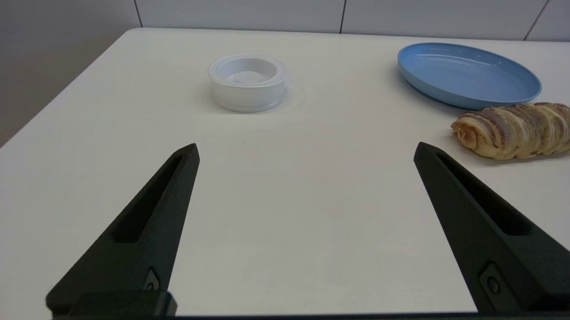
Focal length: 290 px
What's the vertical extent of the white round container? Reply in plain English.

The white round container rises 1.4 in from the table.

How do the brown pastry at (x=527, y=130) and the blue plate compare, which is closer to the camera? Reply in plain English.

Out of the brown pastry at (x=527, y=130) and the blue plate, closest to the camera is the brown pastry.

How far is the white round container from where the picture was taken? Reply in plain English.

The white round container appears at a camera distance of 15.4 in.

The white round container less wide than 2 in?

no

